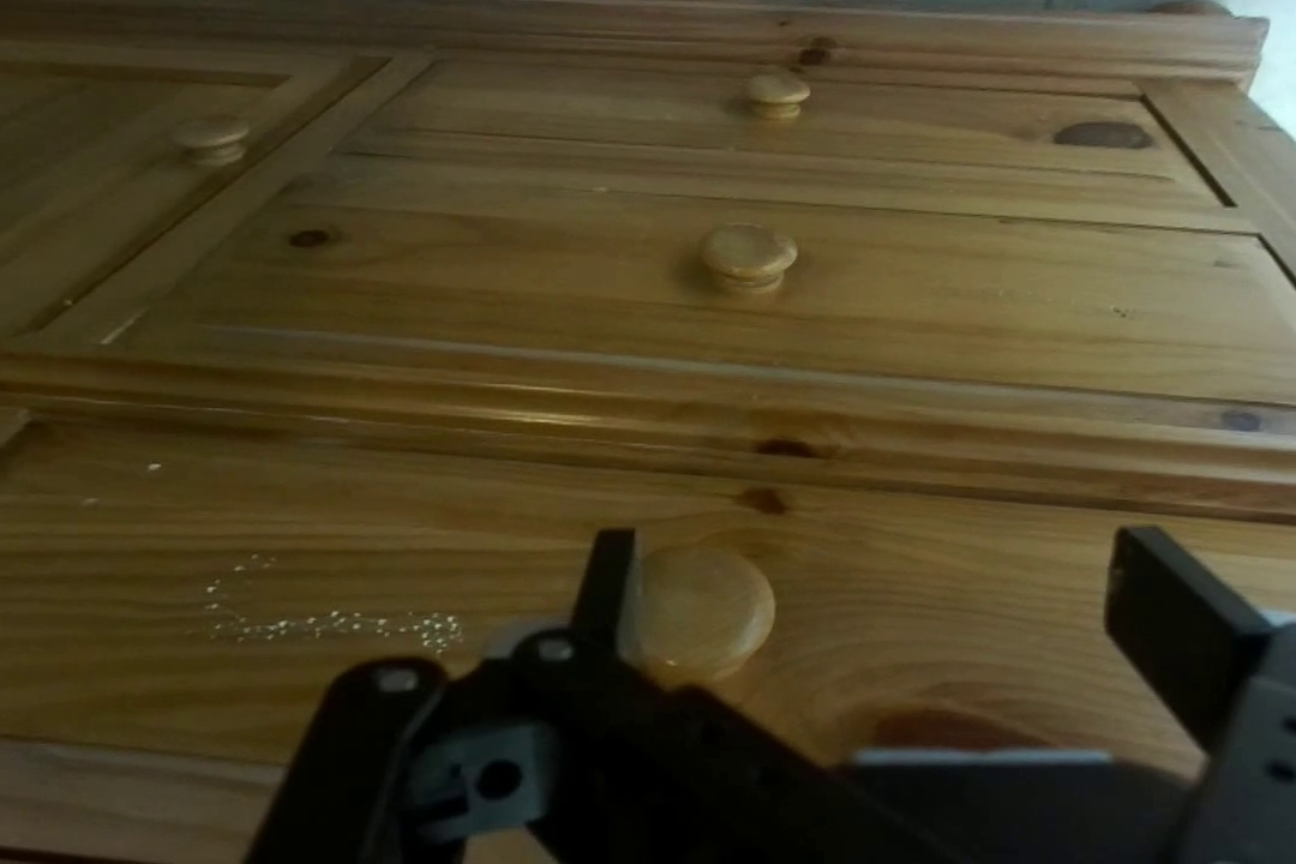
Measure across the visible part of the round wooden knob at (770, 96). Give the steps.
Real size ≈ 4.0 cm
Endpoints: (748, 96), (808, 96)
Size in the image = 808 - 748 = 60 px
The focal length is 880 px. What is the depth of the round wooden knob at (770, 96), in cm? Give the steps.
Distance = focal length · real size / size in the image = 880 · 4.0 / 60 = 58.7 cm
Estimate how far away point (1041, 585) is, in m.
0.276
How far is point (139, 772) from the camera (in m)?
0.222
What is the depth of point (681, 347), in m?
0.366
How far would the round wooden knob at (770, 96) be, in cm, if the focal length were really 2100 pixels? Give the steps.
Distance = focal length · real size / size in the image = 2100 · 4.0 / 60 = 140.0 cm
